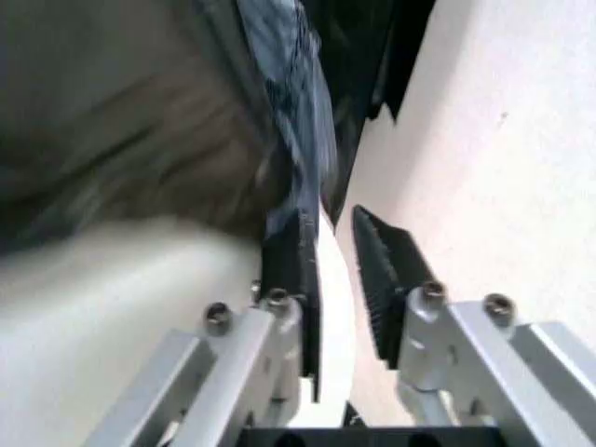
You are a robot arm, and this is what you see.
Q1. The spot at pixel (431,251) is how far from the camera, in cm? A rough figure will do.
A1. Roughly 34 centimeters

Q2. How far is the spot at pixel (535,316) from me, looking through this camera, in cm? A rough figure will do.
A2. Roughly 28 centimeters

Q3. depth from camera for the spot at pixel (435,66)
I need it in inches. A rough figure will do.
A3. Roughly 12 inches

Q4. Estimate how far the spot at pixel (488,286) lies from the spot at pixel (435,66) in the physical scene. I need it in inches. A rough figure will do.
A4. Roughly 7 inches

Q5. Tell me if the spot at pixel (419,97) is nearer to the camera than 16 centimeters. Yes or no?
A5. No

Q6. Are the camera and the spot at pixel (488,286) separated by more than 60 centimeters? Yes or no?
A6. No

